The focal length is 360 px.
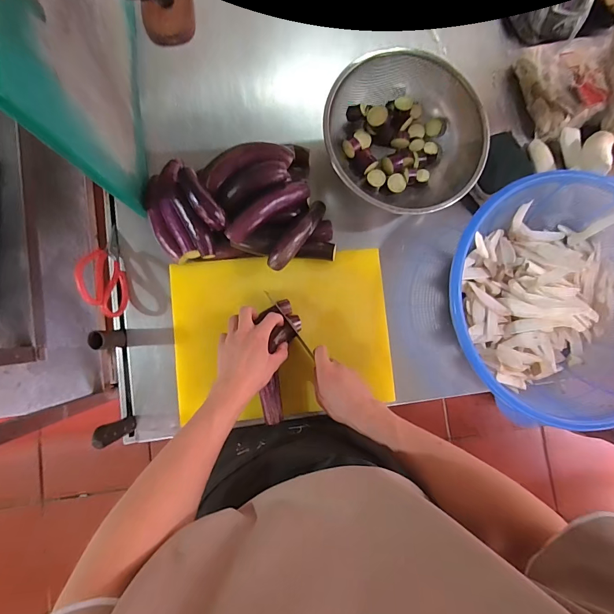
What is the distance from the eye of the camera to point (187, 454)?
0.42 m

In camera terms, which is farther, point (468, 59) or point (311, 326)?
point (468, 59)

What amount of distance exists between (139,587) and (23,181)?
1047mm

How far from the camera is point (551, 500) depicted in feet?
5.12

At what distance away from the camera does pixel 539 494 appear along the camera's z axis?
1.57 meters

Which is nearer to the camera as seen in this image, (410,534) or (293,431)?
(410,534)

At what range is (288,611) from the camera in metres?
0.25

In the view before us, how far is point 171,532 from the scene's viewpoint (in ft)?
1.17

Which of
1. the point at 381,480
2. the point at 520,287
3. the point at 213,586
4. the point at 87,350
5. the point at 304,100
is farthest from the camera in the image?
the point at 87,350

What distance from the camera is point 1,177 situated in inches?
35.25

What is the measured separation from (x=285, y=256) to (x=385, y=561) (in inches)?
17.93

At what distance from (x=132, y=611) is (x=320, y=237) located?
1.837ft

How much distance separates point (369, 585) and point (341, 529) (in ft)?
0.25

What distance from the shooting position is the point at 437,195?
2.386ft

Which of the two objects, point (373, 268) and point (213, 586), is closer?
point (213, 586)

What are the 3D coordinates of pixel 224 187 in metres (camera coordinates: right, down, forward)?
(-0.140, -0.202, 0.602)

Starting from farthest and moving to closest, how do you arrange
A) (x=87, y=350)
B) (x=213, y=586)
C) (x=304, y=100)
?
1. (x=87, y=350)
2. (x=304, y=100)
3. (x=213, y=586)

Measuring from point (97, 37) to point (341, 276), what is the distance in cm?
54.3

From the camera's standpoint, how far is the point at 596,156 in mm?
655

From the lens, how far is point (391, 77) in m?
0.68

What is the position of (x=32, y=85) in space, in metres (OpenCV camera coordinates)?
(-0.293, -0.236, 0.379)

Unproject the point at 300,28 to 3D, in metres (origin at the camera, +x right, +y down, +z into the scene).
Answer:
(-0.012, -0.570, 0.728)

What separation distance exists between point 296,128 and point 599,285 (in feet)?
2.23
